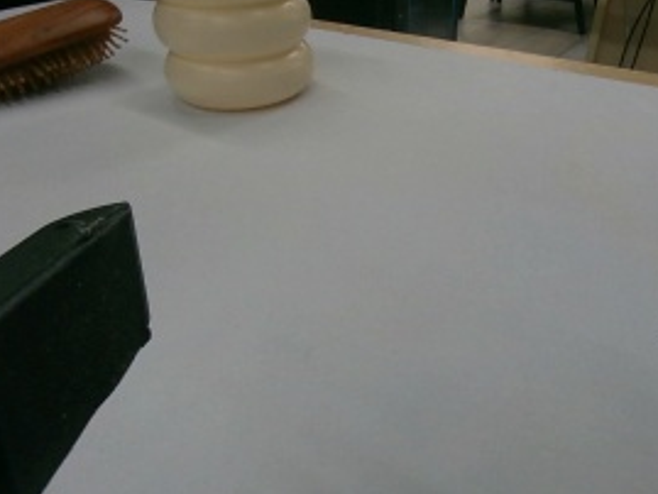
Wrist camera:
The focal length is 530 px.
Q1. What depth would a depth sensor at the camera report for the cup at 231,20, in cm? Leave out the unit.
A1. 32

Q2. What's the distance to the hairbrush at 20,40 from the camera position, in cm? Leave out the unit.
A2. 37

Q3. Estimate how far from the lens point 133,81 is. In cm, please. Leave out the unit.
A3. 42

